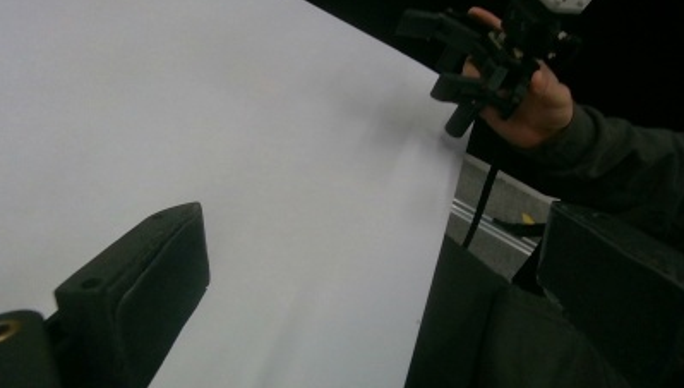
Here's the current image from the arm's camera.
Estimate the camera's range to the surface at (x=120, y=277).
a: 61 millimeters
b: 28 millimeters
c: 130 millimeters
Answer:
a
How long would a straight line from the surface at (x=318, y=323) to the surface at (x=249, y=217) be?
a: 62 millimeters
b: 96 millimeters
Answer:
b
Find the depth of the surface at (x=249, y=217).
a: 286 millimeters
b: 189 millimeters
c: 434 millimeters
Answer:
a
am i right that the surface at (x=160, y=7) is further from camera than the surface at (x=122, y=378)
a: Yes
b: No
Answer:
a
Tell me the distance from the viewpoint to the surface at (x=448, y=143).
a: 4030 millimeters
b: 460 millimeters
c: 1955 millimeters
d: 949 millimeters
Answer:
b
